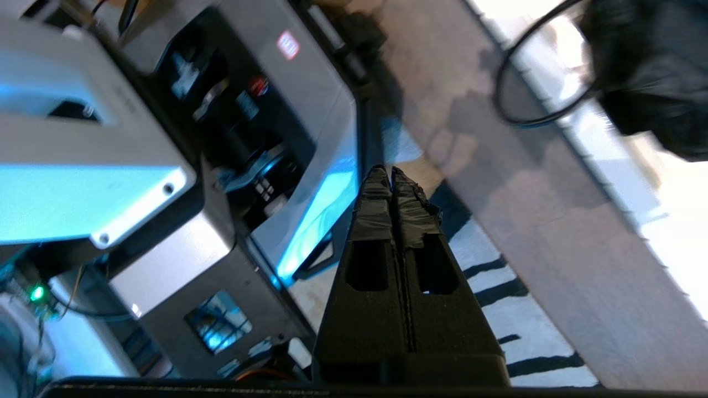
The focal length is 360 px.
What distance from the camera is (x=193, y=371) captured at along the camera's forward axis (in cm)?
39.0

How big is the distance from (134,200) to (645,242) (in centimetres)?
74.5

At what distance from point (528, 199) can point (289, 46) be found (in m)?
0.482

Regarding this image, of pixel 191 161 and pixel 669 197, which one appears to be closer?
pixel 191 161

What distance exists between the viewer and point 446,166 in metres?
0.689

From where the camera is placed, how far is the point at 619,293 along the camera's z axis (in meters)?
0.634

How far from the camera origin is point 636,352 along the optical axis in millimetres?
659

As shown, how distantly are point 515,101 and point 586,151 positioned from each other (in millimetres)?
141

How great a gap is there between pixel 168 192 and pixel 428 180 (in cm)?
48.8

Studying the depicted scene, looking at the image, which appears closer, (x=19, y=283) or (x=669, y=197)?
(x=19, y=283)

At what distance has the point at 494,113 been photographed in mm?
631

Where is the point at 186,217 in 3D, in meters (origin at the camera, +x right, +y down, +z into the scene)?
(-0.172, 0.015, 0.368)

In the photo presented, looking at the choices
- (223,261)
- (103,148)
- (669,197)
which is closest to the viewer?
(103,148)

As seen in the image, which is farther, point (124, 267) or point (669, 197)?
point (669, 197)

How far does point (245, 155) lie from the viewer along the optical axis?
64.1cm

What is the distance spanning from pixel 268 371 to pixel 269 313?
0.187 ft

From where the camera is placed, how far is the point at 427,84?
2.139ft

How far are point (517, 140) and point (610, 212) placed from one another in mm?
195

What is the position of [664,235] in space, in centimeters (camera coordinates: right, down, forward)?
(50.4, 5.3, 56.9)

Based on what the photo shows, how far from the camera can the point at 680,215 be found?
550 mm

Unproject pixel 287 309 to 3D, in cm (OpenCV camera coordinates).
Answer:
(-6.8, 11.2, 37.5)

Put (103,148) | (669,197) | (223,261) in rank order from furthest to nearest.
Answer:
(669,197) → (223,261) → (103,148)

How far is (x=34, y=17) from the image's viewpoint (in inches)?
13.64
